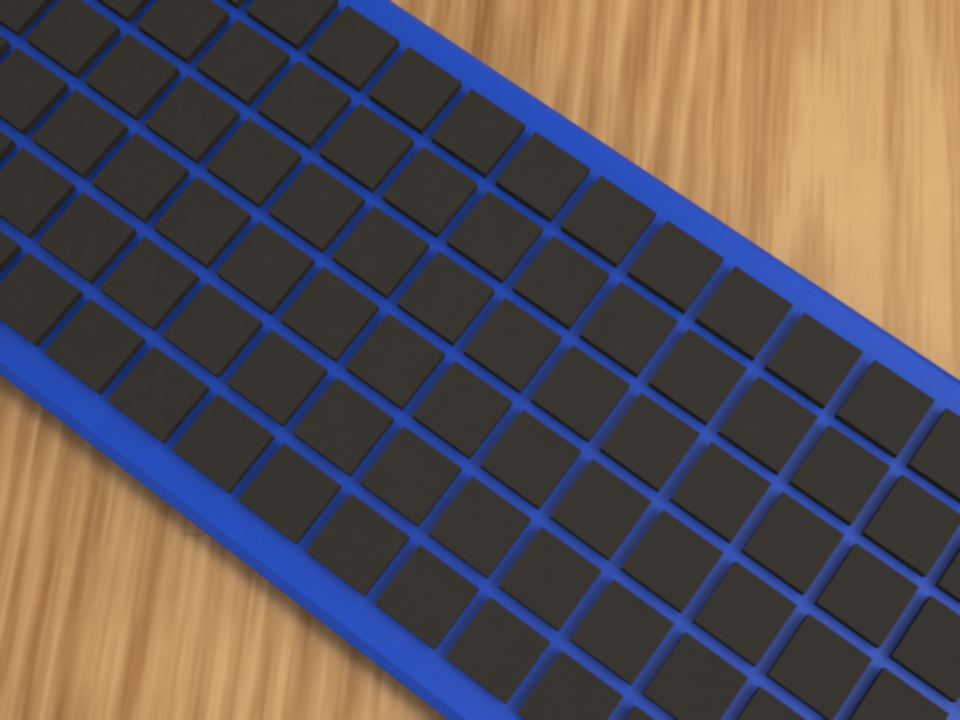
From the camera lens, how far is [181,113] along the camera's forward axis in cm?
33.8

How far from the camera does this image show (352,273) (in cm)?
32.8

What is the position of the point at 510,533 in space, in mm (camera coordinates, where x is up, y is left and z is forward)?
(-38, -7, 309)

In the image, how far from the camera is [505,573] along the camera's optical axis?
309 millimetres

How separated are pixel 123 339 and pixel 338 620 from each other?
0.08 meters

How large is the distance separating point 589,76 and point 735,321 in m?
0.08

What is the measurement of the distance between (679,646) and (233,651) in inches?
3.91

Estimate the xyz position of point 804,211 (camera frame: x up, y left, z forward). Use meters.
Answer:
(0.037, -0.080, 0.349)

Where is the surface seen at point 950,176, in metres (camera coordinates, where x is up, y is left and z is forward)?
(0.046, -0.117, 0.352)

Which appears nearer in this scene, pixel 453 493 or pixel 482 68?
pixel 453 493

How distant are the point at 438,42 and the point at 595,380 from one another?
3.72 inches

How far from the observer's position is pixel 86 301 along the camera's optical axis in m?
0.33

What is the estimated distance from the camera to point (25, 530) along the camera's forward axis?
32.6 cm

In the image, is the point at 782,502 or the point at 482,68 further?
the point at 482,68

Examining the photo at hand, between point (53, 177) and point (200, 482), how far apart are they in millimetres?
82

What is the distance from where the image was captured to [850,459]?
314 millimetres

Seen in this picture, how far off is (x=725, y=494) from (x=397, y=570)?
0.07 meters

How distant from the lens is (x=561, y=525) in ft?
1.02

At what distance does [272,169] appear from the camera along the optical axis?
0.33 meters

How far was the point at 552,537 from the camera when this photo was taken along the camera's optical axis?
308 millimetres
